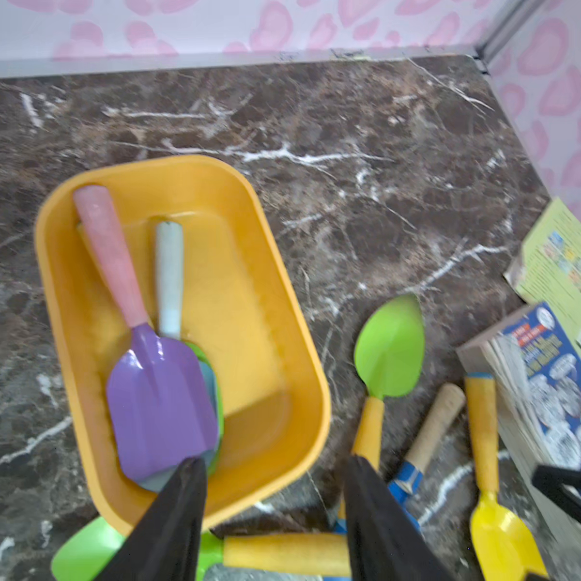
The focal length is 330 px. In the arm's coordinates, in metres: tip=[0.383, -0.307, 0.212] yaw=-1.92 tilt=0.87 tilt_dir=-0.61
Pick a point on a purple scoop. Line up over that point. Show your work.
Purple scoop: pixel (164, 422)
Where the gripper would land: (210, 441)
Error right in the picture: about -0.035 m
Error up in the picture: about 0.013 m
Picture right, in the arm's axes = (cos(yaw), sin(yaw)) = (cos(-1.92), sin(-1.92)) = (-0.342, -0.940)
Picture up, in the arm's axes = (-sin(yaw), cos(yaw)) = (0.940, -0.342)
Move = error right * picture right + error up * picture up = -0.035 * (-0.342, -0.940) + 0.013 * (0.940, -0.342) = (0.024, 0.028) m
Target = tip + move = (0.383, -0.307) + (0.024, 0.028) = (0.407, -0.279) m
Length of the move = sqrt(0.024^2 + 0.028^2) = 0.037 m
Lined up before moving (within 0.02 m)? 0.037 >= 0.02, so no
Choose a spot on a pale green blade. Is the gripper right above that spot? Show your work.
Pale green blade: pixel (390, 342)
Where the gripper would land: (210, 441)
Error right in the picture: about 0.178 m
Error up in the picture: about 0.084 m
Picture right, in the arm's axes = (cos(yaw), sin(yaw)) = (cos(-1.92), sin(-1.92)) = (-0.342, -0.940)
Picture up, in the arm's axes = (-sin(yaw), cos(yaw)) = (0.940, -0.342)
Move = error right * picture right + error up * picture up = 0.178 * (-0.342, -0.940) + 0.084 * (0.940, -0.342) = (0.018, -0.196) m
Target = tip + move = (0.383, -0.307) + (0.018, -0.196) = (0.401, -0.503) m
Length of the move = sqrt(0.018^2 + (-0.196)^2) = 0.197 m
Lined up (within 0.02 m)? 0.197 >= 0.02, so no
